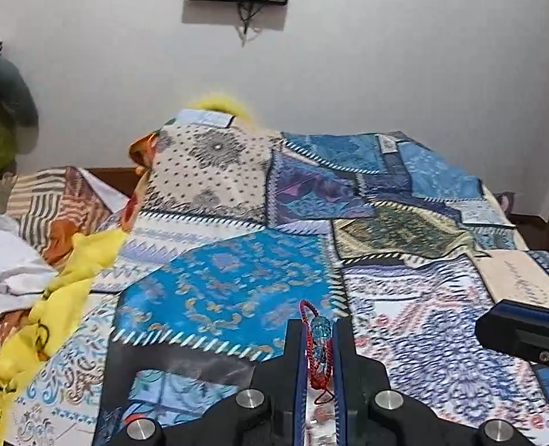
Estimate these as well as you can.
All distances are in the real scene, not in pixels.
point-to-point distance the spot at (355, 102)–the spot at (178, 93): 30.2 inches
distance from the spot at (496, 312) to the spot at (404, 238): 15.5 inches
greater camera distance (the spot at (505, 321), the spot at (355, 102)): The spot at (355, 102)
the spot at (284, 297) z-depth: 13.9 inches
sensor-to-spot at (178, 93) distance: 54.7 inches
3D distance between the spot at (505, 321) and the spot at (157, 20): 59.5 inches
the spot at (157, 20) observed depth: 47.8 inches
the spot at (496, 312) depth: 5.3 inches
